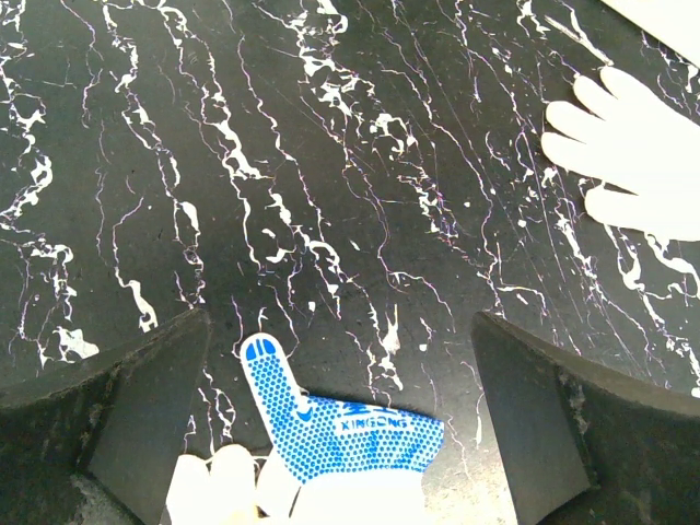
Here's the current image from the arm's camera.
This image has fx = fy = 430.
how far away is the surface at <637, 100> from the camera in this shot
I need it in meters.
0.392 m
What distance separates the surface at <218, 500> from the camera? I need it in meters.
0.283 m
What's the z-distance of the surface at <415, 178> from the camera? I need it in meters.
0.363 m
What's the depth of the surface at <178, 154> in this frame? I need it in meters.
0.355 m
